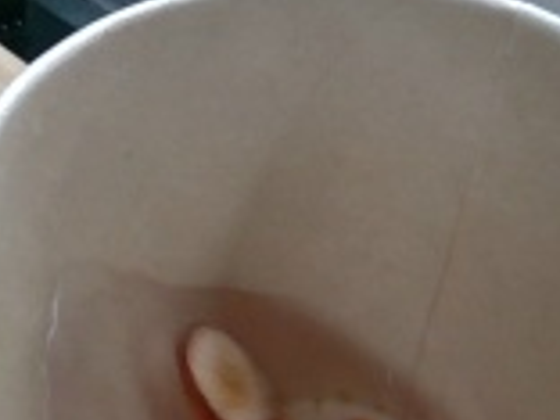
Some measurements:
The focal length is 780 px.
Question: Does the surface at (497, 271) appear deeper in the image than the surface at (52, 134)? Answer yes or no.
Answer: Yes.

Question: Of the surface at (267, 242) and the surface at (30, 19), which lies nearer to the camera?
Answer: surface at (267, 242)

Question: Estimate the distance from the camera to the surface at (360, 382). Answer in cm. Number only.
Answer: 15.9

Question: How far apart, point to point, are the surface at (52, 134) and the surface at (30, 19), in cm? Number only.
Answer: 172.6

